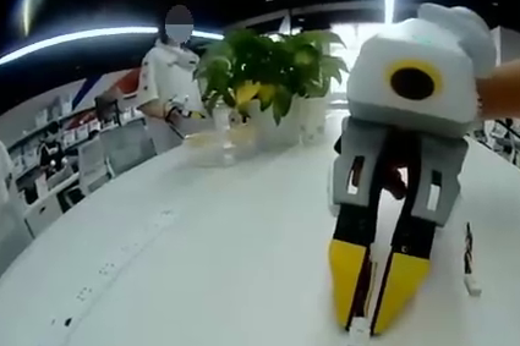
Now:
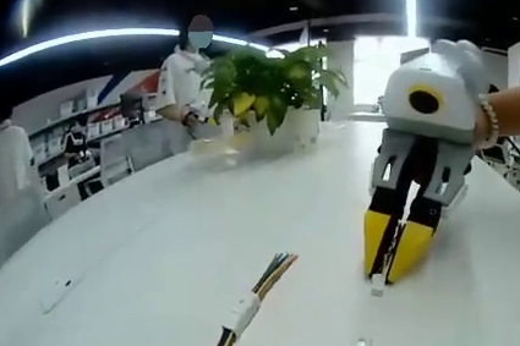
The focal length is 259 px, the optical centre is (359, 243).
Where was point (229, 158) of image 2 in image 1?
[226, 153]
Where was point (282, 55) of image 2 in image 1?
[282, 39]
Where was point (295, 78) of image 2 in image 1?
[301, 64]
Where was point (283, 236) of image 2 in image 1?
hidden
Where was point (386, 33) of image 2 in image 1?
[362, 21]
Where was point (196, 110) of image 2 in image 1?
[179, 105]
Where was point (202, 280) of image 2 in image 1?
[266, 306]
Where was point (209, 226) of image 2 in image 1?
[241, 233]
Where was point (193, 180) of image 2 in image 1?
[193, 179]
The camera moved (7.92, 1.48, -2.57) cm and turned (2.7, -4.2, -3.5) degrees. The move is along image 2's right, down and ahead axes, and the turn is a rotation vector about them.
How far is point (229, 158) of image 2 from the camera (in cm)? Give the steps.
Same point in image 1: (226, 153)
Lens distortion: too large to triangulate
Estimated depth ~ 58.0 cm
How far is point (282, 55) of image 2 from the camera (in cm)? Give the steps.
Same point in image 1: (282, 39)
Lens distortion: too large to triangulate
Estimated depth ~ 47.1 cm
